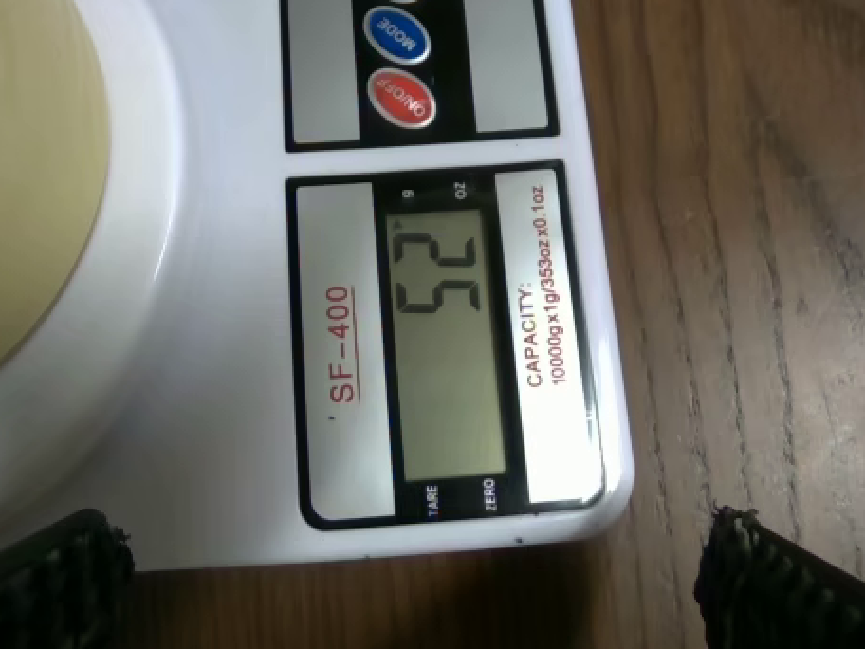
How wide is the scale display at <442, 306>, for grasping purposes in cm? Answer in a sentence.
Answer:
Side to side, the width of the scale display at <442, 306> is about 2 centimetres.
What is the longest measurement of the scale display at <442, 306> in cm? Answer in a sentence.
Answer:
Lengthwise, the scale display at <442, 306> comes in at around 5 centimetres.
